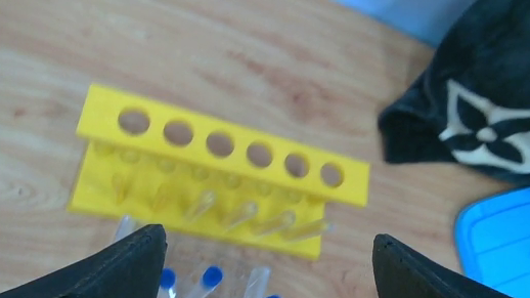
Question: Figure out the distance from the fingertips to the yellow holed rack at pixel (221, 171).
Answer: ~0.158m

